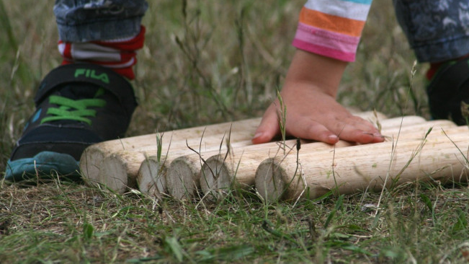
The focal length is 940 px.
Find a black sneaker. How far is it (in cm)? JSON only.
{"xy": [71, 120], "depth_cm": 85.6}
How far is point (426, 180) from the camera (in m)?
0.779
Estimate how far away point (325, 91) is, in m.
0.839
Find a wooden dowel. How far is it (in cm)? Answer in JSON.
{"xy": [168, 144], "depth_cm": 82.0}
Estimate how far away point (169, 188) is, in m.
0.761
